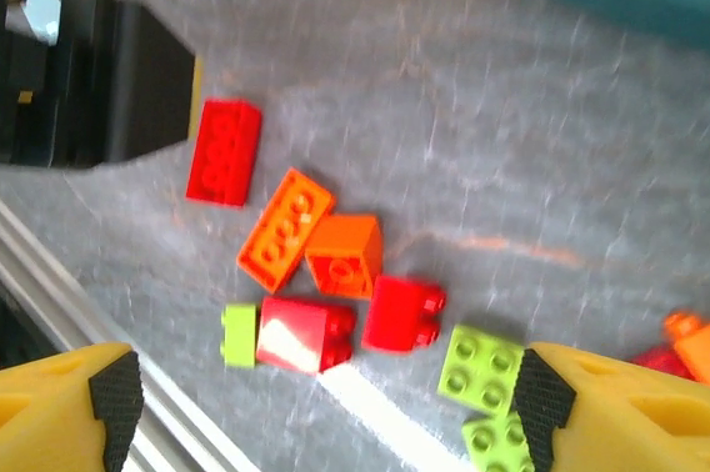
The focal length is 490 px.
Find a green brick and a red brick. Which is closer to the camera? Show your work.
Green brick: pixel (481, 365), depth ≈ 21.7 cm
Red brick: pixel (305, 334), depth ≈ 24.3 cm
Depths: 21.7 < 24.3
Answer: green brick
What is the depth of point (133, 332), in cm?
33.0
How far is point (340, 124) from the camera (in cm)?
28.9
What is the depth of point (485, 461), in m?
0.22
